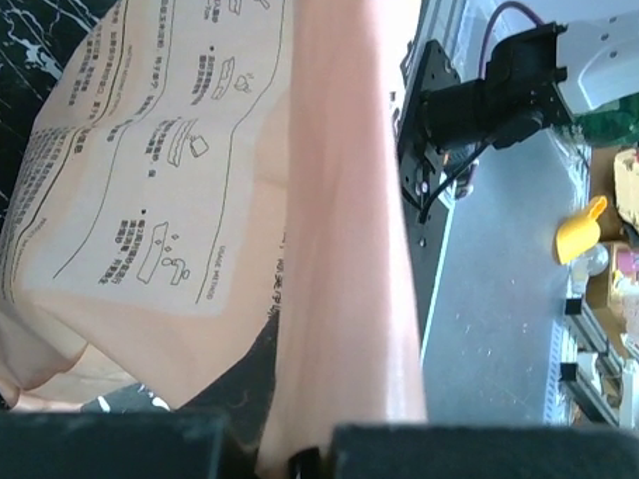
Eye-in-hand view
Point (607,114) appears at a camera distance of 0.91 m.
Point (492,299) appears at a camera distance of 0.67 m.
Point (219,263) appears at a camera distance of 0.17 m.
